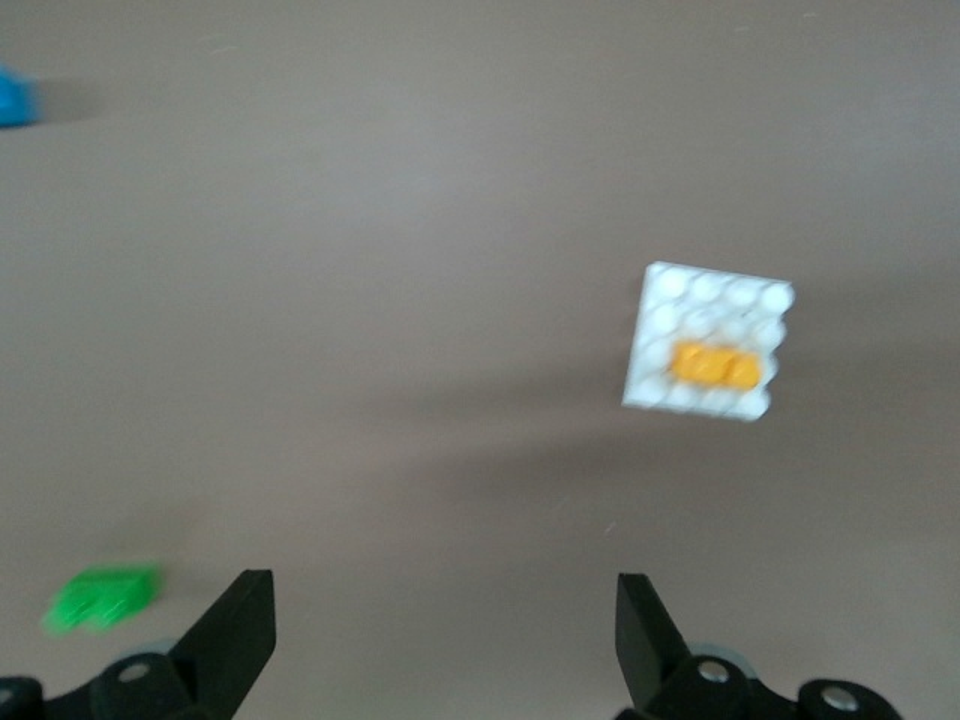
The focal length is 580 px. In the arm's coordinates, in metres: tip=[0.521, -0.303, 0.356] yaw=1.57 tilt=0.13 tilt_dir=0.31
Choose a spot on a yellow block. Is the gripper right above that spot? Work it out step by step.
Yellow block: at (713, 365)
Spot straight below the gripper: (456, 352)
Offset right in the picture ~ 0.214 m
Offset up in the picture ~ -0.009 m
Picture right, in the arm's axes = (cos(yaw), sin(yaw)) = (cos(1.57), sin(1.57)) = (0.001, 1.000)
Picture up, in the arm's axes = (-sin(yaw), cos(yaw)) = (-1.000, 0.001)
Move = offset right * picture right + offset up * picture up = 0.214 * (0.001, 1.000) + (-0.009) * (-1.000, 0.001) = (0.009, 0.214) m
New position = tip + move = (0.521, -0.303) + (0.009, 0.214) = (0.530, -0.089) m
Distance to move = sqrt(0.009**2 + 0.214**2) = 0.214 m
Lined up (within 0.02 m)? 0.214 >= 0.02, so no
